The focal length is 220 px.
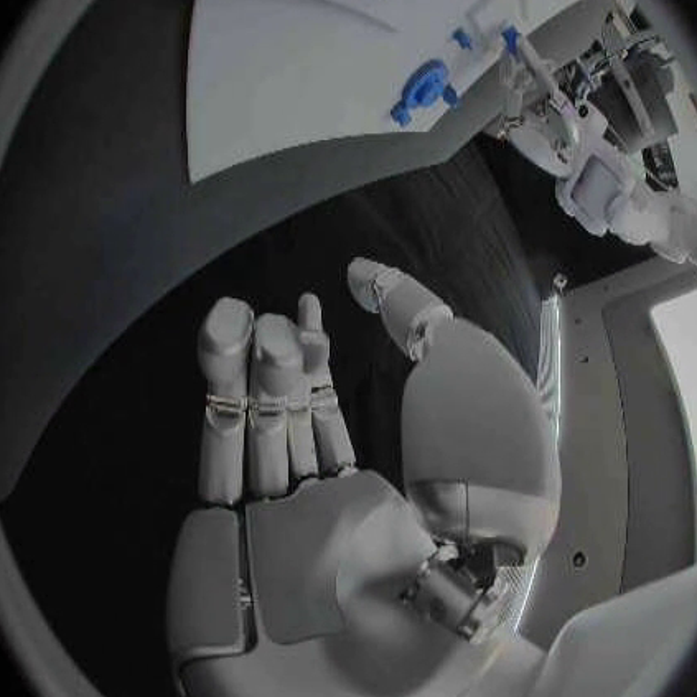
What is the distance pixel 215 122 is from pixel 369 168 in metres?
0.309

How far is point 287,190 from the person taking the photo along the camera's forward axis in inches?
9.42

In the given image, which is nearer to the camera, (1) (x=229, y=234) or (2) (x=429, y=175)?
(1) (x=229, y=234)

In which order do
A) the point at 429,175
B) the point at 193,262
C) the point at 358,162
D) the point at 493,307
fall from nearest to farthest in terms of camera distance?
1. the point at 193,262
2. the point at 358,162
3. the point at 429,175
4. the point at 493,307

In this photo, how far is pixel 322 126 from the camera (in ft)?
0.554

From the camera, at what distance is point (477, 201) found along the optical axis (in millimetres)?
1429

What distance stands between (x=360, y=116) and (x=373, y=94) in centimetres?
2.5

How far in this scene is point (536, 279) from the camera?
2.250 meters

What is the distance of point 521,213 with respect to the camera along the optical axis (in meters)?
1.891

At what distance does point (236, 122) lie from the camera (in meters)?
0.108

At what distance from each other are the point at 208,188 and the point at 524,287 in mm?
2757

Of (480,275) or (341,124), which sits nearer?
(341,124)

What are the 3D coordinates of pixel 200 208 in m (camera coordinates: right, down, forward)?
(-0.131, -0.098, 0.157)

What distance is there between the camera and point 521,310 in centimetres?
182.6

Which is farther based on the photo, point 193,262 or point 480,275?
point 480,275

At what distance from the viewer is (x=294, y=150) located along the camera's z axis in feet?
0.614

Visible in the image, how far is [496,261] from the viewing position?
1533mm

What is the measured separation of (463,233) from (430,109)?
4.071 feet

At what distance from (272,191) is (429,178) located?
4.050 feet

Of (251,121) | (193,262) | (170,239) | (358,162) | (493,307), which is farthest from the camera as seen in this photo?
(493,307)

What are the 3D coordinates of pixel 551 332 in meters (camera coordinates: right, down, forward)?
(2.544, -0.160, 2.101)

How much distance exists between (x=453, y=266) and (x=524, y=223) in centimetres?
180.8

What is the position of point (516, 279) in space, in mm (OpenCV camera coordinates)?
(1659, -549, 1789)
